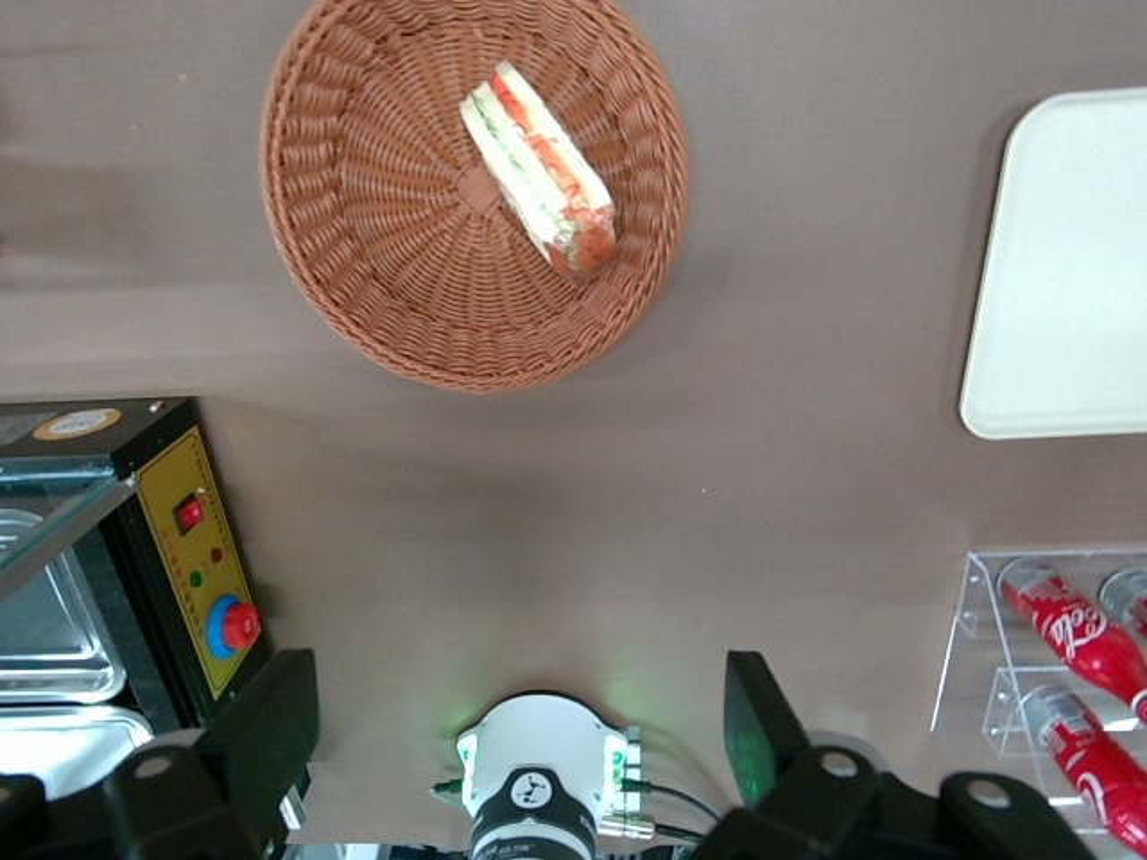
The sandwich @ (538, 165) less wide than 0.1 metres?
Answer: yes
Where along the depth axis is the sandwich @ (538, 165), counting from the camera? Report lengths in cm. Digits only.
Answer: 42.9
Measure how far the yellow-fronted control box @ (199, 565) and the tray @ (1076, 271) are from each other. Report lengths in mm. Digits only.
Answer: 764
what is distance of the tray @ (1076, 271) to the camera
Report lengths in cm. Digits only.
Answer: 53.8
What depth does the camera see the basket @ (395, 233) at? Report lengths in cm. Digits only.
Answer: 52.9
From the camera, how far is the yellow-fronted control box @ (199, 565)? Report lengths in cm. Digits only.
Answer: 60.9
